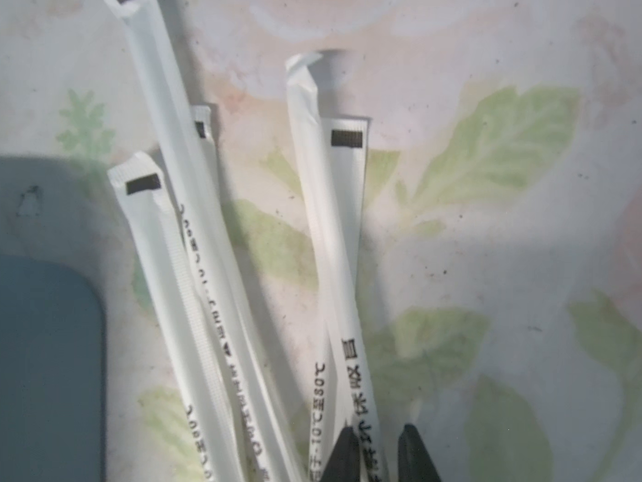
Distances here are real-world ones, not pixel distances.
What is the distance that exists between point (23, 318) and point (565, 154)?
173 millimetres

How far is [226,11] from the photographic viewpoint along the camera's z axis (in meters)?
0.118

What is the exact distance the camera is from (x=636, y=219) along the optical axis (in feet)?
0.265

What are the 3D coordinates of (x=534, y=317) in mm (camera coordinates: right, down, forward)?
(68, 22, 87)

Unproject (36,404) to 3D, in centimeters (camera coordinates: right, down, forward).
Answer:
(-8.7, 4.8, 10.9)

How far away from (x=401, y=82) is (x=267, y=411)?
110 millimetres

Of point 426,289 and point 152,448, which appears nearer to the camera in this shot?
point 426,289

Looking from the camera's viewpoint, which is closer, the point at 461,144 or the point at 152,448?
the point at 461,144

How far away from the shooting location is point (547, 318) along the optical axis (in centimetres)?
8.6

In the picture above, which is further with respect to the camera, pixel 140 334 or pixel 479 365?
pixel 140 334

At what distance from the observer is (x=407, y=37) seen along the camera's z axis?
10.2 centimetres

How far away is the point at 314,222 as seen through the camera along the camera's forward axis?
0.103 m

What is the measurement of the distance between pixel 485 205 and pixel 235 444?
0.363ft

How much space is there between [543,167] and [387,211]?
0.051m

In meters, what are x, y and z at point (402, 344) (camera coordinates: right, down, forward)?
(0.027, 0.032, 0.097)

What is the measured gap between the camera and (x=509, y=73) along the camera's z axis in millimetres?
93

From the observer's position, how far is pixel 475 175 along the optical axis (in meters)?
0.094

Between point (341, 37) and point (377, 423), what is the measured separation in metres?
0.118

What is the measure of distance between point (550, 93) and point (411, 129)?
44mm

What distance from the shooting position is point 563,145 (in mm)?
88

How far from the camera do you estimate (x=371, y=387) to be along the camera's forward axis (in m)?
0.099
